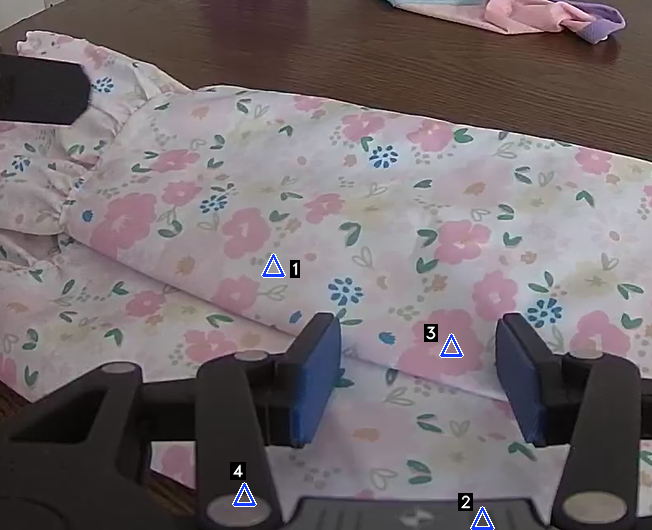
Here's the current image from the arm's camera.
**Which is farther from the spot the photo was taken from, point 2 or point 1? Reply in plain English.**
Seen from the camera, of point 2 and point 1 the further one is point 1.

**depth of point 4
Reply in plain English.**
The camera sees point 4 at a depth of 2.5 inches.

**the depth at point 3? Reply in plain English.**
Point 3 has a depth from the camera of 6.7 inches.

